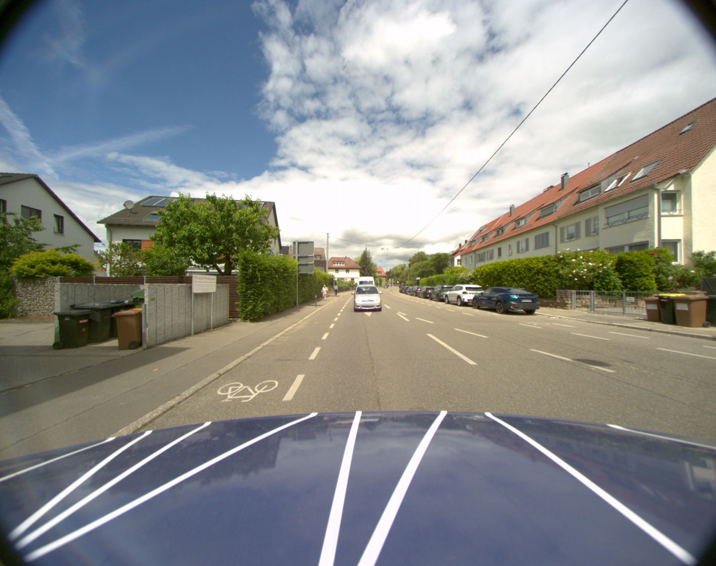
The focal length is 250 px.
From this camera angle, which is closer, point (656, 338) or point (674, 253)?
point (656, 338)

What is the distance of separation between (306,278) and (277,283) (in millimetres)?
7157

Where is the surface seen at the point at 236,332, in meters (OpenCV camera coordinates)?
(-4.44, 1.68, 9.06)

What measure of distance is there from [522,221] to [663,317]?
86.9ft

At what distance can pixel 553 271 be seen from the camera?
1493 cm

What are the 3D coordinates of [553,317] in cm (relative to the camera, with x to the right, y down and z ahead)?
(991, 161, 1285)

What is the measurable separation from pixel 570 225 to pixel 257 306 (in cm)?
2782

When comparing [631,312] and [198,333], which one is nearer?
[198,333]

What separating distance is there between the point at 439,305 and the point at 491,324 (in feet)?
33.8

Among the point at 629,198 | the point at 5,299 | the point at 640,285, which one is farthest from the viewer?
the point at 629,198

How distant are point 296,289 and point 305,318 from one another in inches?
192

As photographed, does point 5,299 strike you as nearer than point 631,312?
Yes

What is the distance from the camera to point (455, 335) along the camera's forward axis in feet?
27.3

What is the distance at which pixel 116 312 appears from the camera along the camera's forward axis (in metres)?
7.30

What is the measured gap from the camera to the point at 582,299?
13824 mm

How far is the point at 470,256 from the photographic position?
154 feet

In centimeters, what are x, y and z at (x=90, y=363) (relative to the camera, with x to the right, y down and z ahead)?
(-589, 170, 551)

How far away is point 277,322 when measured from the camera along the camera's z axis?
11396mm

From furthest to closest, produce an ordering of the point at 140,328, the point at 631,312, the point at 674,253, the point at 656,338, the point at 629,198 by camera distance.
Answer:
the point at 629,198 > the point at 674,253 > the point at 631,312 > the point at 656,338 > the point at 140,328

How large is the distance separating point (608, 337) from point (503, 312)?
5.24m

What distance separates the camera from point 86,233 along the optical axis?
25.4m

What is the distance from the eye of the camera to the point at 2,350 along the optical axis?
21.6 feet

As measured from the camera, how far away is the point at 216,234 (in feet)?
34.3
